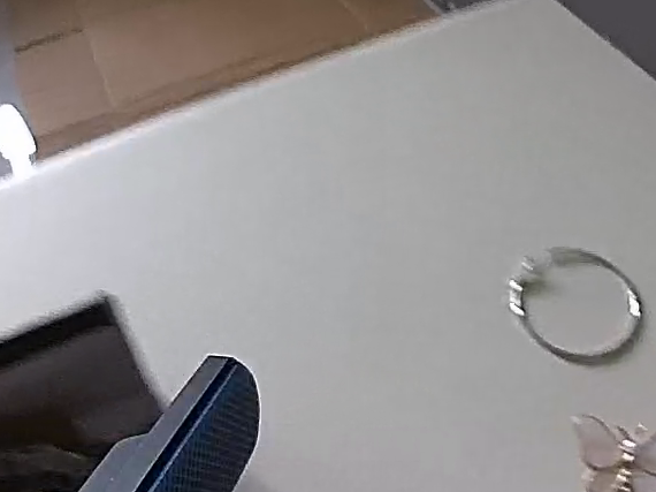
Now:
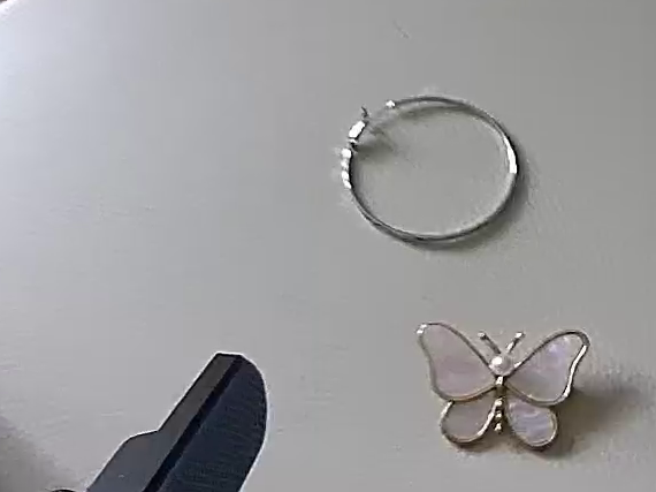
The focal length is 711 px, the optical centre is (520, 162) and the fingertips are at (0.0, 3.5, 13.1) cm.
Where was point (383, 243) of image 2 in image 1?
[544, 355]
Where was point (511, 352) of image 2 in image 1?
[637, 438]
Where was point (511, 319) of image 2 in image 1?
[636, 416]
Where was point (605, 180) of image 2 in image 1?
out of view
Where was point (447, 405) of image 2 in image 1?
[591, 471]
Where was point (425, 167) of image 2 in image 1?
[571, 302]
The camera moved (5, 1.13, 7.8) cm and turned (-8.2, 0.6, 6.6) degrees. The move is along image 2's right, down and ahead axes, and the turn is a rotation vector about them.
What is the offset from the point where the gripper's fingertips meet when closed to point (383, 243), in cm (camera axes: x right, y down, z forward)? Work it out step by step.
Match in image 1: (544, 355)
Lens distortion: small
With the camera's turn undone = (544, 355) rotated by (8.2, -0.6, -6.6) degrees = (552, 246)
Disparity in x = 552 - 383 = 169 px
Pixels from centre = 552 - 520 = 32 px
Depth = (focal length * move right - pixels from centre * move ahead) / disparity = (711 * 5 - 32 * 7.8) / 169 = (3555 - 249.6) / 169 = 3305.4 / 169 = 19.6 cm
Right of the camera = (x - centre x) * depth / focal length = (383 - 520) * 19.6 / 711 = -3.8 cm
Down from the camera = (y - centre y) * depth / focal length = (243 - 162) * 19.6 / 711 = 2.2 cm
From the fingertips = (right, down, depth) - fingertips = (-3.8, 2.2, 19.6) - (0.0, 3.5, 13.1) = (-3.8, -1.3, 6.5) cm
Is that point where the fingertips would close? no
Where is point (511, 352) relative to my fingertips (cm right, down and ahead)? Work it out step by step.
Match in image 1: (637, 438)
Lens distortion: too large to triangulate
Estimated depth ≈ 17.4 cm
Right of the camera ≈ -0.2 cm
Down from the camera ≈ 4.8 cm
From the fingertips = (right, down, depth) - fingertips = (-0.2, 4.8, 17.4) - (0.0, 3.5, 13.1) = (-0.2, 1.3, 4.3) cm
Is that point where the fingertips would close? no
